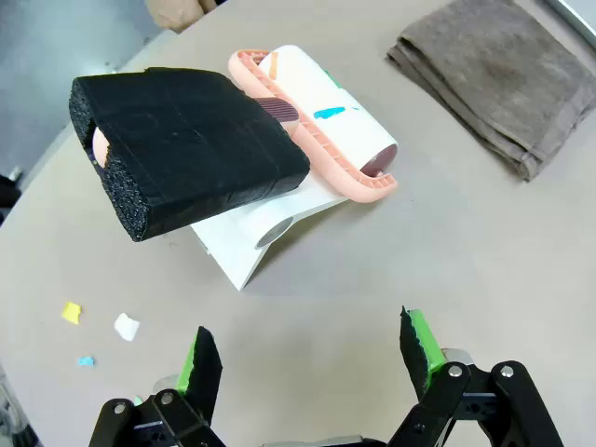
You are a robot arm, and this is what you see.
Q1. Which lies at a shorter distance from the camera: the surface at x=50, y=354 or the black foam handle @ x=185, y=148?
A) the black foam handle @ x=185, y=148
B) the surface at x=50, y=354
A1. A)

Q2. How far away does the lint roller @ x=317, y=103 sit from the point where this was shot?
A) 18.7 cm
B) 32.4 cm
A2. A)

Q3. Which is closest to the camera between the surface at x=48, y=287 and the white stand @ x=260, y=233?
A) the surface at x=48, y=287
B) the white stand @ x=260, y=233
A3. B)

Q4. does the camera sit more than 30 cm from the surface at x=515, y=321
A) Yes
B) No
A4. B)

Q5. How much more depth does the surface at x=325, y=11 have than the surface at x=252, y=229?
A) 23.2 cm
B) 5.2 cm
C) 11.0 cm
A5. C)

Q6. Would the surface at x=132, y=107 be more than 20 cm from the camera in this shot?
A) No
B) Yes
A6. A)

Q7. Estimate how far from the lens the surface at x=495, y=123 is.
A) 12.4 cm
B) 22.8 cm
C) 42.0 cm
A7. B)

